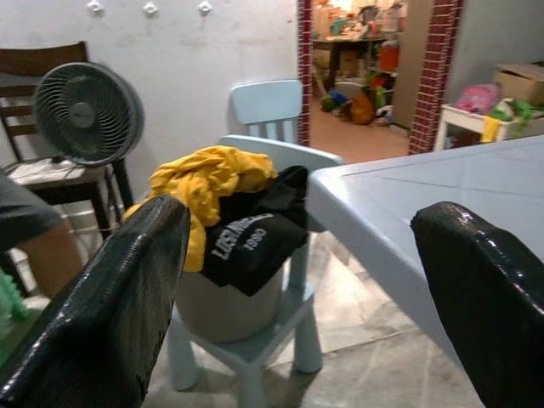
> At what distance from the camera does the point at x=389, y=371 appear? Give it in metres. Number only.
1.011
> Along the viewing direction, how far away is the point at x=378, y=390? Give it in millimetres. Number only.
956
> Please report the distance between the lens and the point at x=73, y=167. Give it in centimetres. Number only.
134.5
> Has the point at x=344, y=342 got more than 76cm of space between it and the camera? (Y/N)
Y
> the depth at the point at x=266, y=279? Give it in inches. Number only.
22.0
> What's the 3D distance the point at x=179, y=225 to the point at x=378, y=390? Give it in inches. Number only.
41.6
